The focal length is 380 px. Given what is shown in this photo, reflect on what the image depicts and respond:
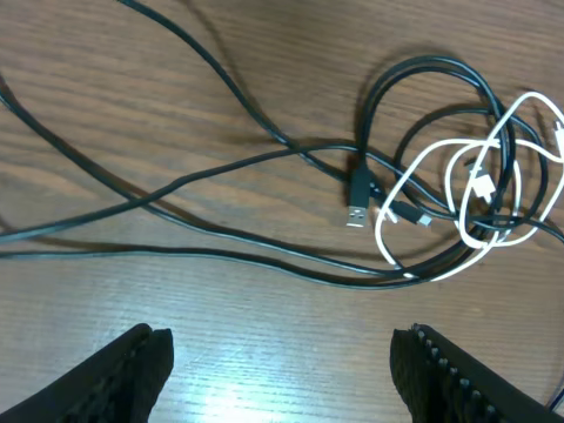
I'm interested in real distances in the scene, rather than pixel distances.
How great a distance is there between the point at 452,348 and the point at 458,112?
253 mm

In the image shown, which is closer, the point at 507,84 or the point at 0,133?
the point at 0,133

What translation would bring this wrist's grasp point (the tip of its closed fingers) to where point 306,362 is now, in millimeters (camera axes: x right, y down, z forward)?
(18, 78, 186)

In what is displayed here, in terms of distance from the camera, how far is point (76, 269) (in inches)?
10.03

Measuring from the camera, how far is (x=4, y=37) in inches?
9.56

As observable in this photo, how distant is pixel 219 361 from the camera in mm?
271

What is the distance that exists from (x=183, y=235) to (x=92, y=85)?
0.382 feet

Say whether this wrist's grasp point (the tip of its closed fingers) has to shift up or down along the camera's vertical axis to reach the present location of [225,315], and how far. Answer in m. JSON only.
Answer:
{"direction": "down", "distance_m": 0.040}

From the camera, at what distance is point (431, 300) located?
0.964ft

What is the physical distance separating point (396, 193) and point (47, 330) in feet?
0.848

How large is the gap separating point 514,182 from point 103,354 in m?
0.318

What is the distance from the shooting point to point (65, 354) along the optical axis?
10.07 inches

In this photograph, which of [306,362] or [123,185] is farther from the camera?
[306,362]

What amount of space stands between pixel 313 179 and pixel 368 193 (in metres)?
0.041

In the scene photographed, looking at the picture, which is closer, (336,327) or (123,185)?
(123,185)

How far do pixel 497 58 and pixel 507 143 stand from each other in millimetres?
68

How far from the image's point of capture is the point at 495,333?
0.995 feet

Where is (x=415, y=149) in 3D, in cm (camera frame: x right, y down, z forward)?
(10.0, -4.6, 28.7)

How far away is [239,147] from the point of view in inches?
10.53

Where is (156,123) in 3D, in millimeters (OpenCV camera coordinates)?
(-85, -59, 259)

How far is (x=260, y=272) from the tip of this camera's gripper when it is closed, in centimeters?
17.9

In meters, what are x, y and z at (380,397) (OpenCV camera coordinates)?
(0.075, 0.143, 0.291)

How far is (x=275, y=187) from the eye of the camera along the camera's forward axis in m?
0.272

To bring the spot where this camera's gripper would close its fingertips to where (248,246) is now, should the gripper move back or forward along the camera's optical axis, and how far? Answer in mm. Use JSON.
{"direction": "forward", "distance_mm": 176}

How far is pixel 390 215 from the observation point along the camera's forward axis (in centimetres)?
28.5
